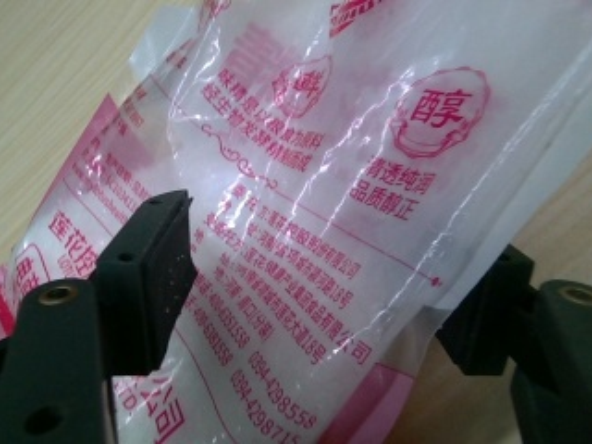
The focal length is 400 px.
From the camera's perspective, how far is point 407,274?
0.242 feet

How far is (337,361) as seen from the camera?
0.250ft

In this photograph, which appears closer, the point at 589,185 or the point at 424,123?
the point at 424,123

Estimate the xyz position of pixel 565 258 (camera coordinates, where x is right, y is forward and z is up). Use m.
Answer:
(0.062, 0.097, -0.008)

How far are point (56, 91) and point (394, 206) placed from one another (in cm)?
22.0

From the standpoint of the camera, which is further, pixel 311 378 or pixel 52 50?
pixel 52 50

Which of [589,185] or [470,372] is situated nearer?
[470,372]

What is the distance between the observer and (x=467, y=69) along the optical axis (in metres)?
0.077

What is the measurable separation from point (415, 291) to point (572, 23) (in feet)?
0.170

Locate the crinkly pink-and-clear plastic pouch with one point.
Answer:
[313, 185]

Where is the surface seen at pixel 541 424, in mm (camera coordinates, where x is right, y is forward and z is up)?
(37, 63, -31)

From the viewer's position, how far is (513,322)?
0.234 feet

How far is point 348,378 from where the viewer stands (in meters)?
0.076

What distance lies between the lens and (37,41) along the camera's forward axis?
0.250 metres

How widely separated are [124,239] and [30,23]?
11.10 inches

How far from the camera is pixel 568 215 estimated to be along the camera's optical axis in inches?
3.94

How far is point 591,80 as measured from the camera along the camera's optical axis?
64 mm

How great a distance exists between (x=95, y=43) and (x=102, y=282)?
0.203 metres
